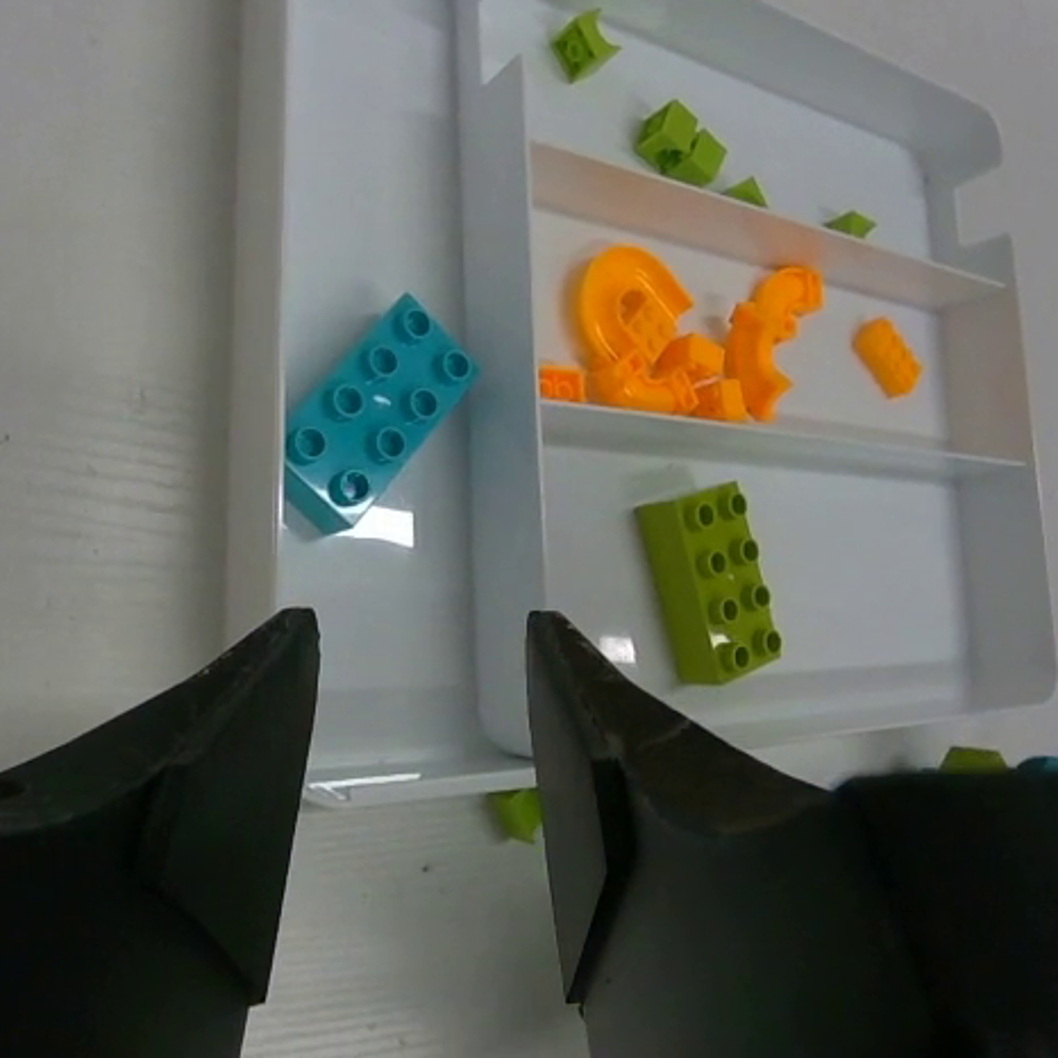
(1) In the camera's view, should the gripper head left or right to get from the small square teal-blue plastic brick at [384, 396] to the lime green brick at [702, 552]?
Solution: Right.
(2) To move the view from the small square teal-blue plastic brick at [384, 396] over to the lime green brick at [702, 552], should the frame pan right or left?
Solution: Right.
